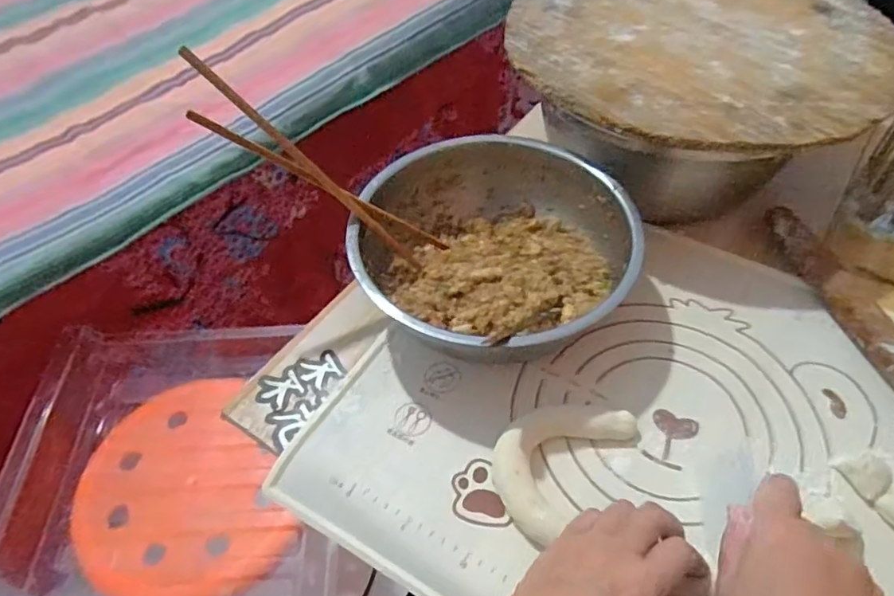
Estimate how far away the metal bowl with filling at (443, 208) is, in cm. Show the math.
Edge pixels: (344, 246), (645, 246)
Real span ≈ 25.8 cm
Apparent span = 645 − 344 = 301 px
Focal length ≈ 570 px
Depth = focal length × real span / apparent span = 570 × 25.8 / 301 = 48.9 cm
